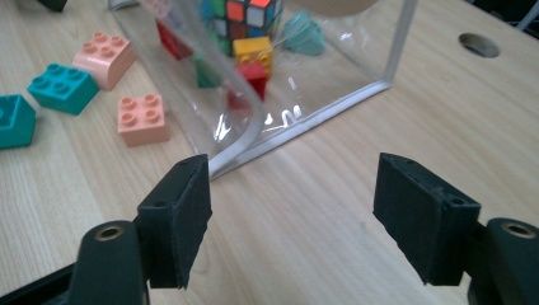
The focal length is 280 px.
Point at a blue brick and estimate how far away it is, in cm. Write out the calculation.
Position in the image: (64, 89)
Edge pixels: (57, 110), (69, 67)
Size in pixels = √((69 − 57)² + (110 − 67)²) = 45 px
Physical size ≈ 3.5 cm
Distance = focal length × physical size ÷ size in pixels = 280 × 3.5 ÷ 45 = 21.8 cm
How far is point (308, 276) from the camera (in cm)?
17.0
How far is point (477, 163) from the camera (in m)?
0.233
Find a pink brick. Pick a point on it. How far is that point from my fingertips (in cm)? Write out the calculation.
Where the fingertips would meet: at (291, 168), depth ≈ 11.2 cm
Pink brick: at (143, 130), depth ≈ 19.6 cm
Ahead = object depth − fingertip depth = 19.6 − 11.2 = 8.4 cm
Right of the fingertips ≈ -9.9 cm
Down from the fingertips ≈ -2.2 cm
Distance = √(ahead² + right² + down²) = √(8.4² + (-9.9)² + (-2.2)²) = 13.2 cm
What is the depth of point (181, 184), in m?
0.076
